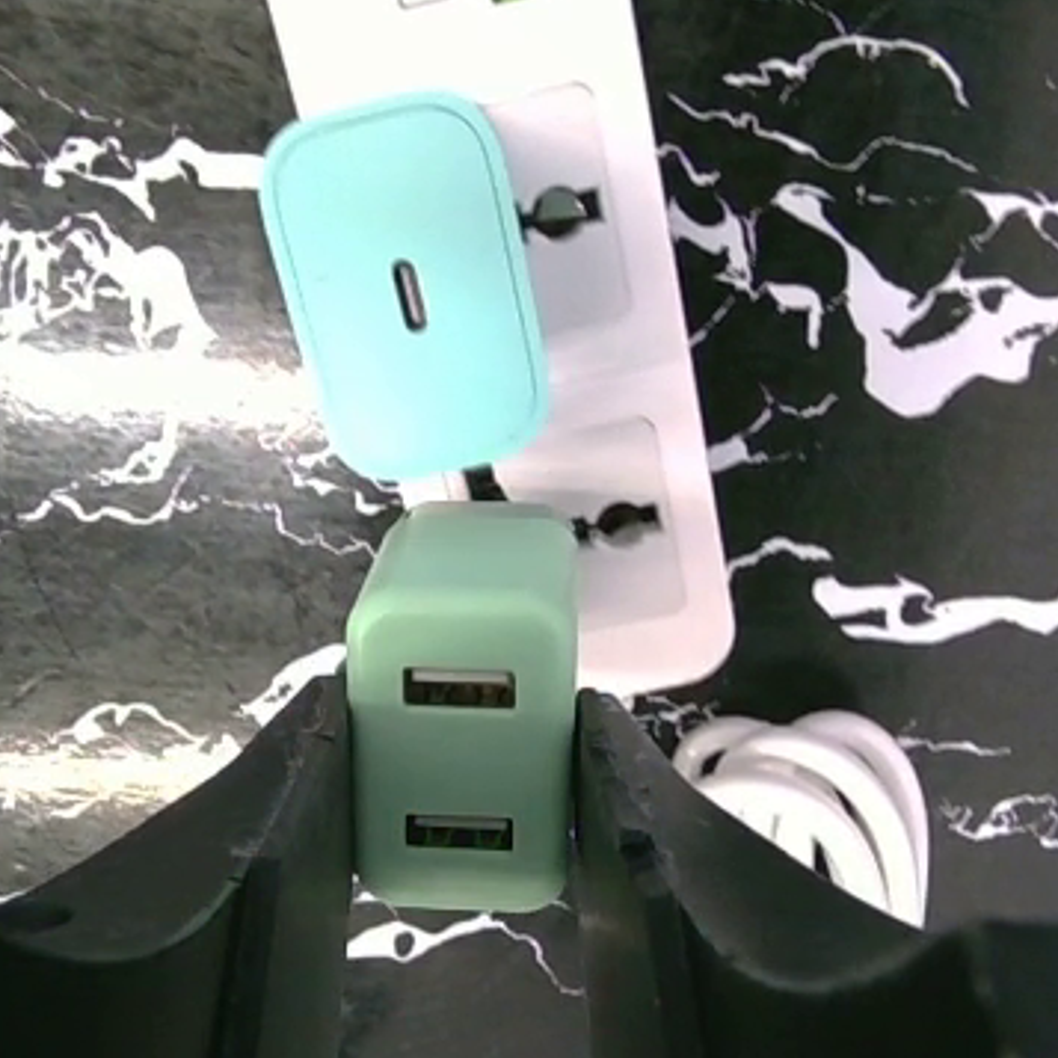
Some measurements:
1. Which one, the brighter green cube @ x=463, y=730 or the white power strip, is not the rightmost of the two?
the brighter green cube
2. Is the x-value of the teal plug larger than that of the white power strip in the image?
no
